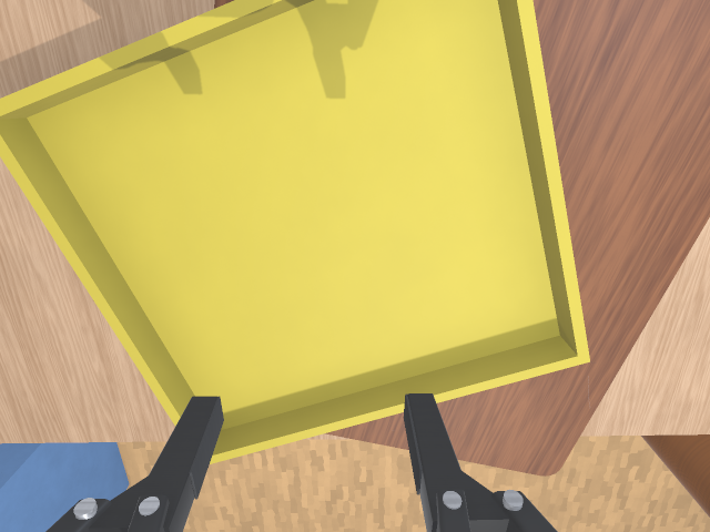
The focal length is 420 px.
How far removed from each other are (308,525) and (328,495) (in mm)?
169

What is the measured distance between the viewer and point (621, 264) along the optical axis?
0.279m

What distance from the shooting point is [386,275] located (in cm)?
27.9

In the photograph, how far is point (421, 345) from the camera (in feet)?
0.984

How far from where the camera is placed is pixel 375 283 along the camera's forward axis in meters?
0.281

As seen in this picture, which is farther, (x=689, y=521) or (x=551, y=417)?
(x=689, y=521)

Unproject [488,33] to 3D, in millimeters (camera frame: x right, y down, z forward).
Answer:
(72, -126, 226)

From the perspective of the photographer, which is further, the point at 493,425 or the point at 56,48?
the point at 493,425

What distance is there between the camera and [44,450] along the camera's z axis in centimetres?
105.2

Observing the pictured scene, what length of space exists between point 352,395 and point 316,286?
9.2 centimetres

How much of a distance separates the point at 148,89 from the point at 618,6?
26.1 centimetres

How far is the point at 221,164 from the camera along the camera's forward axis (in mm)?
252

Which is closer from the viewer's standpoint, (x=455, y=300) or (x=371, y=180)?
(x=371, y=180)

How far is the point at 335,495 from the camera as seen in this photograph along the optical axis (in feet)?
4.783

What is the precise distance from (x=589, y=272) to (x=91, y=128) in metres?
0.326

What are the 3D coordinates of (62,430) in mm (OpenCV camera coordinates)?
(-234, 132, 334)

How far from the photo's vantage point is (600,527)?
1516 millimetres
